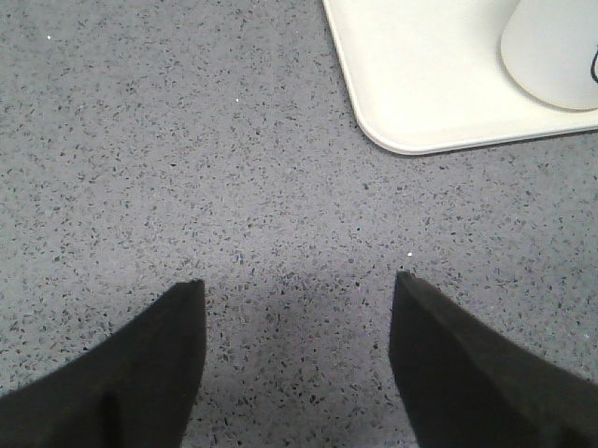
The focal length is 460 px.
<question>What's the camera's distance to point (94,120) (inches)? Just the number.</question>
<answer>11.1</answer>
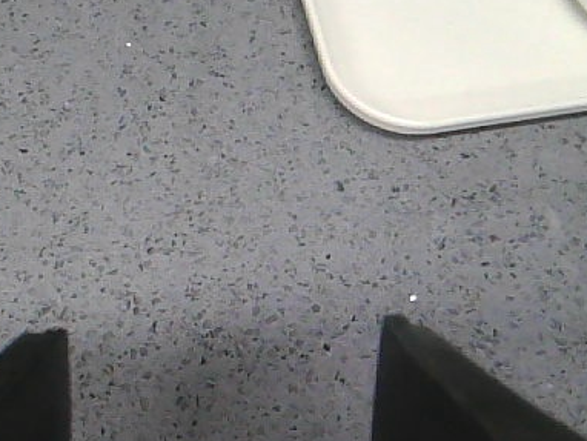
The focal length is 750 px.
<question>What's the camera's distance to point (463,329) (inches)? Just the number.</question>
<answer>10.3</answer>
